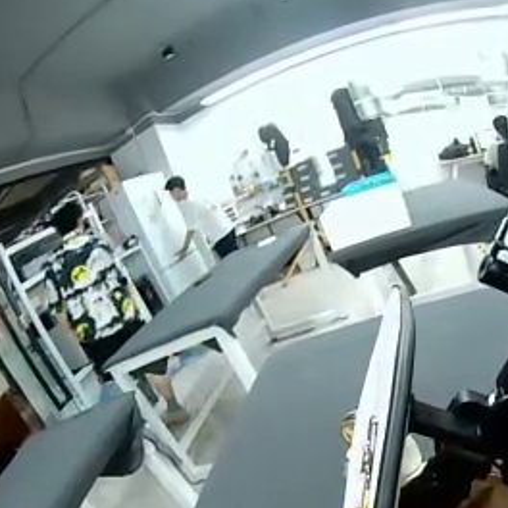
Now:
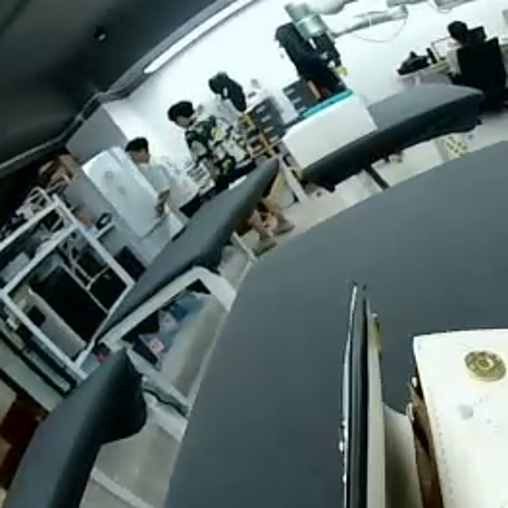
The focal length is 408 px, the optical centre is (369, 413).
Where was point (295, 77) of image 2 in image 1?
[340, 143]
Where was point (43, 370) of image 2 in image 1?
[42, 374]
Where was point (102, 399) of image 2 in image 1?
[111, 432]
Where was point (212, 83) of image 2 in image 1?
[261, 132]
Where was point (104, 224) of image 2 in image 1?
[131, 245]
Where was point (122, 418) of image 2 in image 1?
[120, 454]
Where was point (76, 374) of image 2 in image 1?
[73, 388]
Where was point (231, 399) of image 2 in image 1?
[243, 488]
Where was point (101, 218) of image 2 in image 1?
[129, 239]
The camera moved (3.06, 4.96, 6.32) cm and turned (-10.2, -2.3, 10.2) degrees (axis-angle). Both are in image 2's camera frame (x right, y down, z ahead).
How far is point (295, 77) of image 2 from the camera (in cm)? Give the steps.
Same point in image 1: (340, 143)
Lens distortion: too large to triangulate
Depth by eye ≈ 347.1 cm
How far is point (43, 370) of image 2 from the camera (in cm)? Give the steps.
Same point in image 1: (42, 374)
Lens distortion: too large to triangulate
Depth by eye ≈ 219.0 cm
